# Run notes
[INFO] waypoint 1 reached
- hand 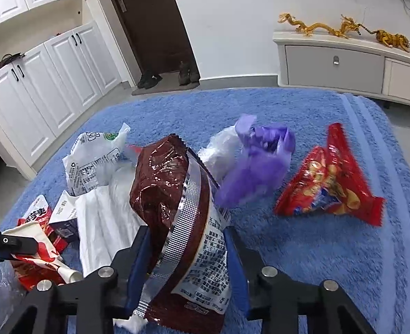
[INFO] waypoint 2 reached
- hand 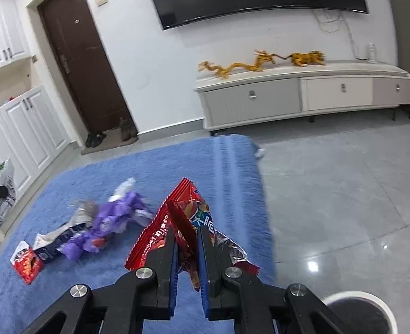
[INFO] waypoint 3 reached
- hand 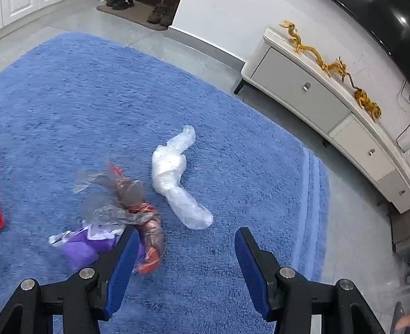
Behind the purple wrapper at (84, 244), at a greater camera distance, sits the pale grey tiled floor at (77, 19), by 1050mm.
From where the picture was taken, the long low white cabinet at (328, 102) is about 997mm away.
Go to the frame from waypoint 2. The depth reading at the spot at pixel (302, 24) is 1119mm.
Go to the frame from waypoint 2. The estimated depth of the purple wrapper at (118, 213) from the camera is 274mm.
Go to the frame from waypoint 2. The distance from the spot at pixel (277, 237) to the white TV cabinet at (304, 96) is 884mm.
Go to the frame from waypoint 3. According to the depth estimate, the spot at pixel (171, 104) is 277mm from the camera.
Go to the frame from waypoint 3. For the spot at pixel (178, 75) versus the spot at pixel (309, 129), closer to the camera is the spot at pixel (178, 75).
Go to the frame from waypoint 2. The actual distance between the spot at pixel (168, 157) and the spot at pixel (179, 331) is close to 348mm.
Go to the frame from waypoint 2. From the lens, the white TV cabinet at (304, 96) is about 1163mm away.
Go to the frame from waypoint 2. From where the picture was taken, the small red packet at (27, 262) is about 272mm away.
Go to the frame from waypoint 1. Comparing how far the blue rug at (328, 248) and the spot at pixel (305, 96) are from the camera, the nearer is the blue rug at (328, 248).
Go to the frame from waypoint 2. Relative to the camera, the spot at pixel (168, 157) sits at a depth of 455mm.
